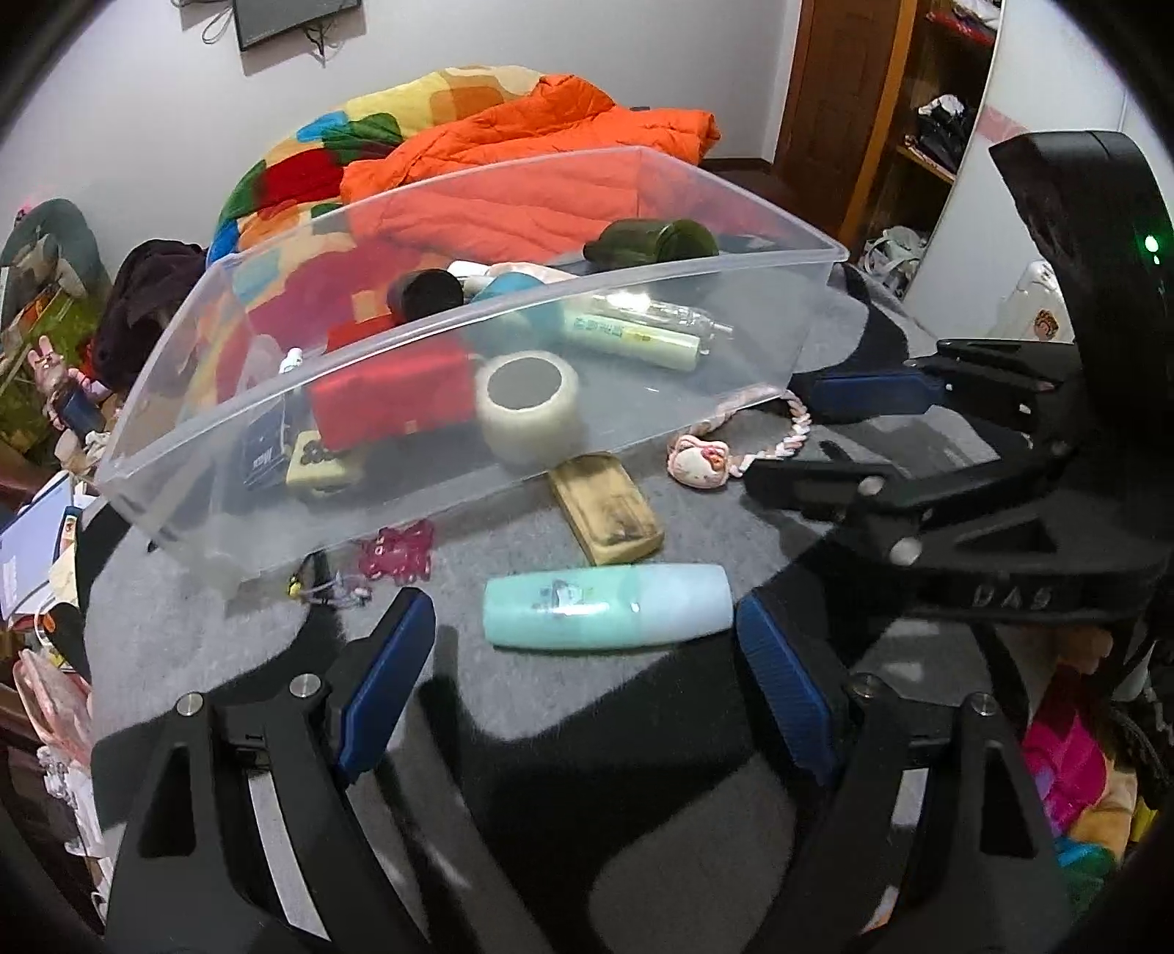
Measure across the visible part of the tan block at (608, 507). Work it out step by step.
Physical size ≈ 2.6 cm
Opposite edges: (572, 529), (640, 490)
Size in the image = √((640 − 572)² + (529 − 490)²) = 78 px
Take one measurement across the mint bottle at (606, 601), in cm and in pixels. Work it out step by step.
Physical size ≈ 2.4 cm
Opposite edges: (605, 566), (609, 651)
Size in the image = √((609 − 605)² + (651 − 566)²) = 85 px
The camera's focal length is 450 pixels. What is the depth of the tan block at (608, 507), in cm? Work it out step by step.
Depth = focal length × physical size ÷ size in the image = 450 × 2.6 ÷ 78 = 15.0 cm
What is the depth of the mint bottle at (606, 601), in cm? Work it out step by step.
Depth = focal length × physical size ÷ size in the image = 450 × 2.4 ÷ 85 = 12.7 cm
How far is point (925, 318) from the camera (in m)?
1.032
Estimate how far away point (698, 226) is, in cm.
17.7
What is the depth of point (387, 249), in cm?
20.3
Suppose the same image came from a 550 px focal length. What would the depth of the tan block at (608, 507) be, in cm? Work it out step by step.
Depth = focal length × physical size ÷ size in the image = 550 × 2.6 ÷ 78 = 18.3 cm
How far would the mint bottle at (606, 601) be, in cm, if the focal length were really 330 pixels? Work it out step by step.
Depth = focal length × physical size ÷ size in the image = 330 × 2.4 ÷ 85 = 9.3 cm
